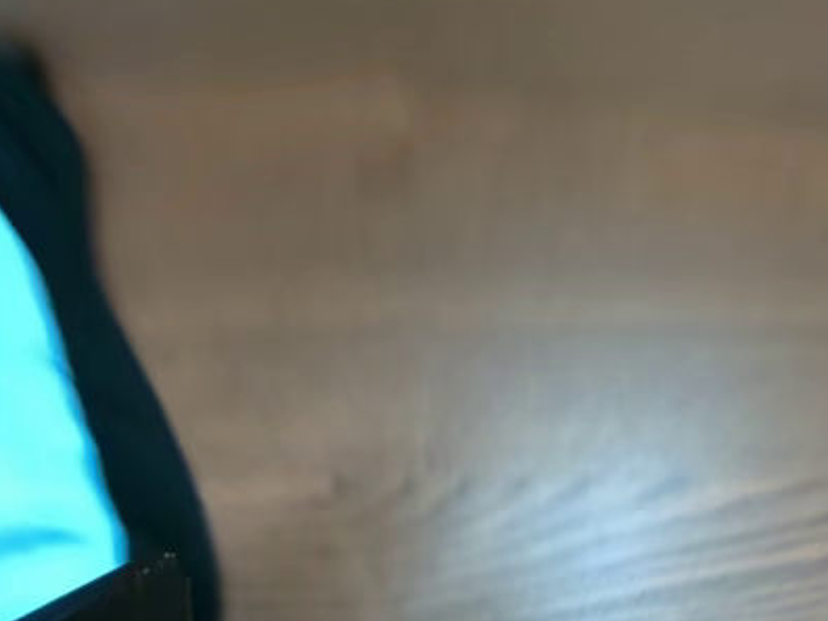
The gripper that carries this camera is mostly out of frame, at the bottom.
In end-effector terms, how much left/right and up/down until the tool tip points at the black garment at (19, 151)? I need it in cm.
Jog 27.4 cm left and 0.9 cm up.

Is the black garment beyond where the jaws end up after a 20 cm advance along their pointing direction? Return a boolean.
True

